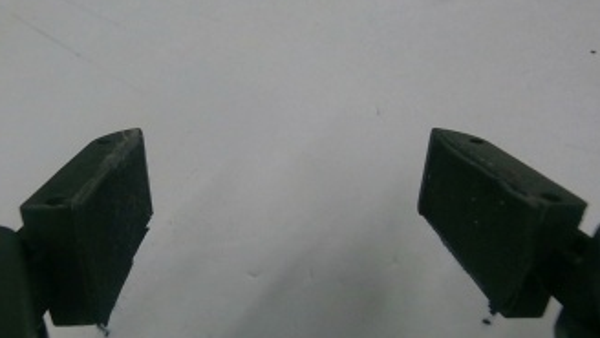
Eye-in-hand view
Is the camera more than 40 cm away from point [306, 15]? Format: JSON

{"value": false}

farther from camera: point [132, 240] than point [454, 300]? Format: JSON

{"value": false}

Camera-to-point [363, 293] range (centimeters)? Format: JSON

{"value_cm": 12.1}

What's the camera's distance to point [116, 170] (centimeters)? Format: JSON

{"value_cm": 8.7}

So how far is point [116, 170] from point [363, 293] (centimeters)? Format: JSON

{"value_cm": 7.9}

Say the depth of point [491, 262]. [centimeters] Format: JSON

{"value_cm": 8.8}

